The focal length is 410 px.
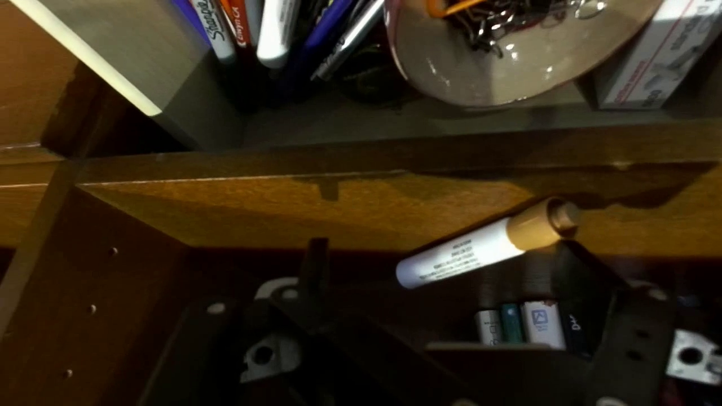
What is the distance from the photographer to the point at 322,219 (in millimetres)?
207

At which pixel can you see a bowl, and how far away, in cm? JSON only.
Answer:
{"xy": [536, 79], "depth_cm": 20.4}

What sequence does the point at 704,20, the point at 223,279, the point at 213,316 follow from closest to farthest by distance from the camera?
1. the point at 213,316
2. the point at 704,20
3. the point at 223,279

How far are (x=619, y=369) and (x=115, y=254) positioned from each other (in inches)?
9.24

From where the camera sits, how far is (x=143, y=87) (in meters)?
0.211

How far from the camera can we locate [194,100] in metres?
0.246

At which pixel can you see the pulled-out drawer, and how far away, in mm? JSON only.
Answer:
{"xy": [141, 51], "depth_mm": 210}

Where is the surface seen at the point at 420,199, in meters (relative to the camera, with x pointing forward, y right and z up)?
(0.175, 0.024, 0.002)

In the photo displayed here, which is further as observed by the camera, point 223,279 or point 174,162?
point 223,279

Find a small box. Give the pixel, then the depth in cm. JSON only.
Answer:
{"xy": [654, 62], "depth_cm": 19.1}

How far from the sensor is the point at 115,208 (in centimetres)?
22.5

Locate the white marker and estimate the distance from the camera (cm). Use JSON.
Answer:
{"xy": [471, 254], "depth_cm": 18.9}

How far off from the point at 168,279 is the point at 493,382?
0.763 feet

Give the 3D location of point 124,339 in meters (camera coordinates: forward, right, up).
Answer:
(0.230, -0.132, -0.074)

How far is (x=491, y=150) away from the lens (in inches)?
5.86

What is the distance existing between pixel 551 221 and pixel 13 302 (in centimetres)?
22.4

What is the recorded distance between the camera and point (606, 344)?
87 mm

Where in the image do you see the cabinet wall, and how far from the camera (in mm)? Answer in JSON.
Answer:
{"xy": [130, 294], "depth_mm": 235}

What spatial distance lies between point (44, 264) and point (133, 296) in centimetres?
5.6

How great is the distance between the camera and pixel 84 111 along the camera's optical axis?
0.216 meters

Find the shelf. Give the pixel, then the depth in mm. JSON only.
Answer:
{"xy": [350, 220], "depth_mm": 205}

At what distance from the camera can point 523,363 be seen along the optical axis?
0.296ft
